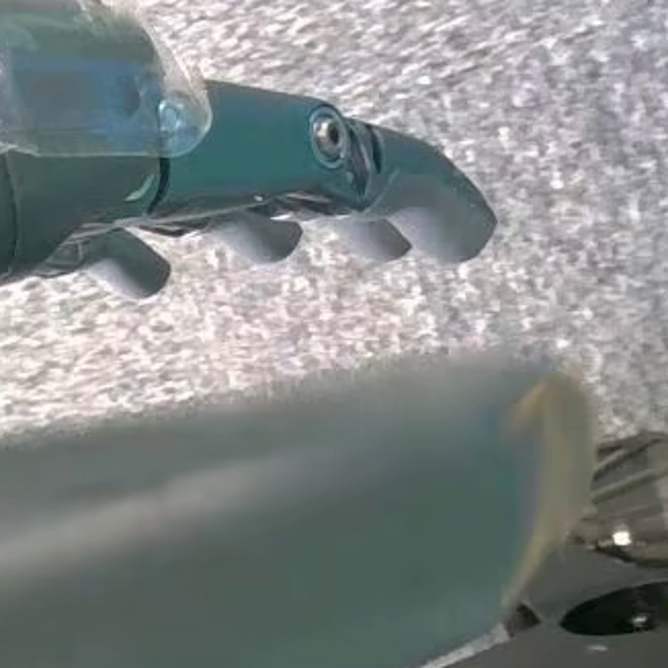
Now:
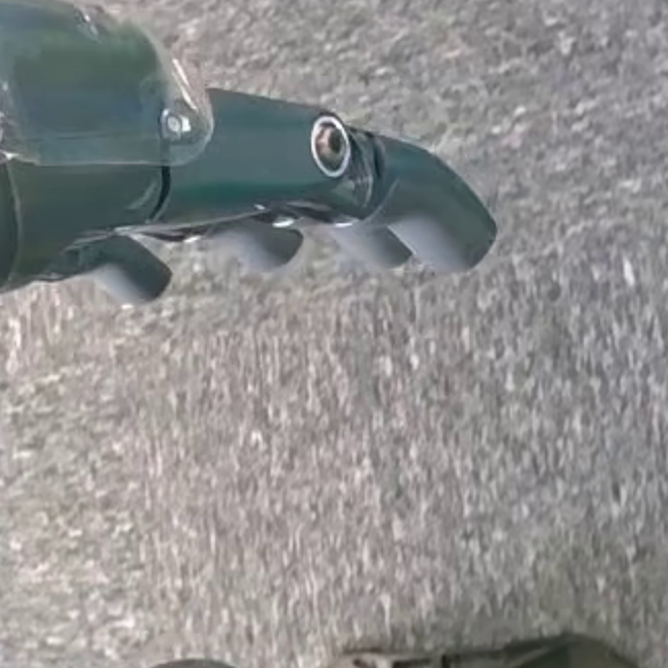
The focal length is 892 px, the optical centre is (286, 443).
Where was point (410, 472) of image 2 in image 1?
[463, 292]
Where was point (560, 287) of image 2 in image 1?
[600, 65]
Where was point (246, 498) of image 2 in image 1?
[300, 347]
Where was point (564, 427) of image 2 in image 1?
[620, 217]
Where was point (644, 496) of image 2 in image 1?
out of view
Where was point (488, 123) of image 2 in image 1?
out of view
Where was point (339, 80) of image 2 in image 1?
out of view
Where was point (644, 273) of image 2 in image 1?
out of view
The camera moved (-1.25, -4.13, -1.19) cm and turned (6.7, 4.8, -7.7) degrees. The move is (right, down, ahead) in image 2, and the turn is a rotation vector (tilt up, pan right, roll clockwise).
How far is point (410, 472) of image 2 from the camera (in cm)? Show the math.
Same point in image 1: (463, 292)
Lens distortion: small
Corrected for the turn = (463, 292) rotated by (-6.7, -4.8, 7.7) degrees = (396, 418)
Parallax in y = 418 - 472 = -54 px
Pixels from centre = 418 - 443 = -25 px
Depth = (focal length * move down - pixels from centre * move ahead) / parallax = (892 * (-4.13) - (-25) * (-1.19)) / (-54) = (-3683.96 - 29.75) / (-54) = -3713.71 / (-54) = 68.8 cm
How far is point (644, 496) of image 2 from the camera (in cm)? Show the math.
Same point in image 1: out of view, so can't triangulate
Depth ~ 61.5 cm
